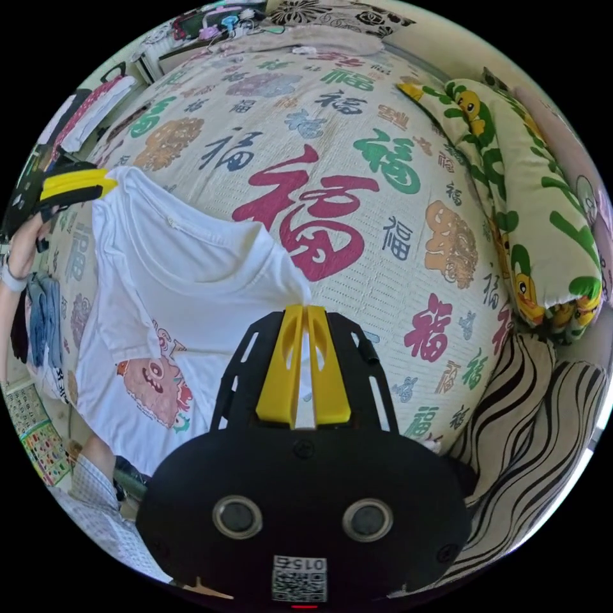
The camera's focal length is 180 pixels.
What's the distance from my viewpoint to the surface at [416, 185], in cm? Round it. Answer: 23
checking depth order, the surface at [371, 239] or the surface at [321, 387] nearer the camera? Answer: surface at [321, 387]
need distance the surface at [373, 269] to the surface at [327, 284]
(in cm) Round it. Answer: 7
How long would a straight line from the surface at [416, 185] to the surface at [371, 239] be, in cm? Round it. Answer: 15
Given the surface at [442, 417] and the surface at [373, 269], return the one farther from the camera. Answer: surface at [442, 417]
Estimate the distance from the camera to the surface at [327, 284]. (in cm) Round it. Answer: 23
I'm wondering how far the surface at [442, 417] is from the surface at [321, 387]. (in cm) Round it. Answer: 41
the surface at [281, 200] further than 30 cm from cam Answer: No
